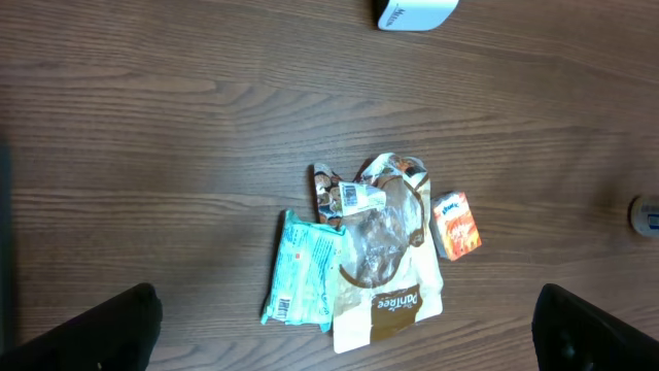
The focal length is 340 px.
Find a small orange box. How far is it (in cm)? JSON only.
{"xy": [456, 237], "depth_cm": 41.4}
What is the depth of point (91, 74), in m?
0.329
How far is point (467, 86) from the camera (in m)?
0.452
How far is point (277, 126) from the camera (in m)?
0.380
